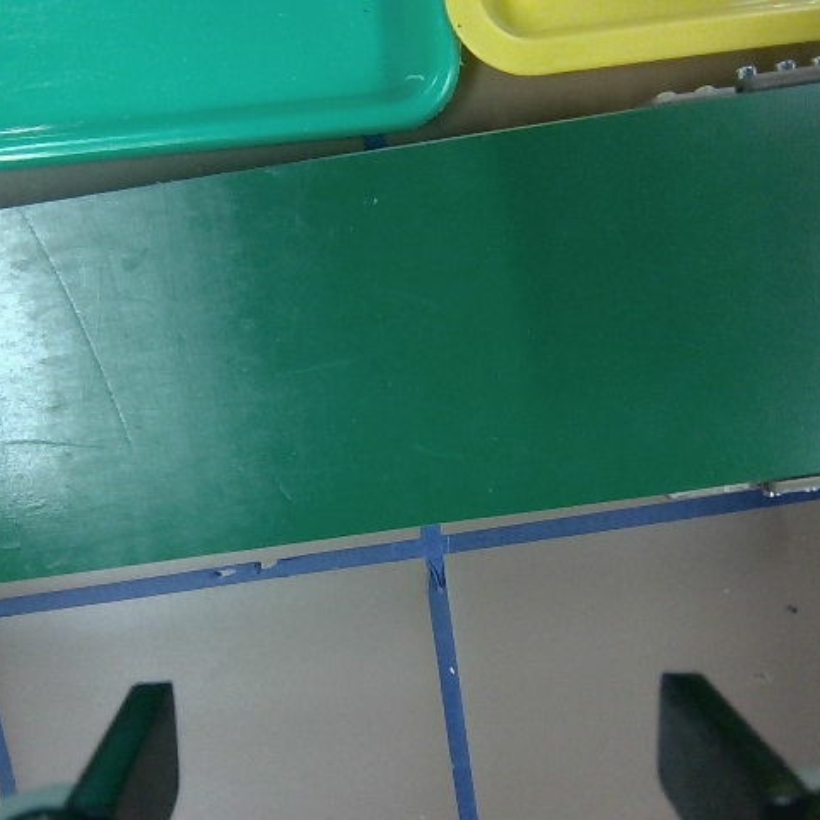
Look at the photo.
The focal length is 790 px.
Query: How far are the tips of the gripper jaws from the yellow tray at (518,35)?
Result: 283 millimeters
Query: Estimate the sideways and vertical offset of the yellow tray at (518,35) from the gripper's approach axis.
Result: right: 57 millimeters, up: 195 millimeters
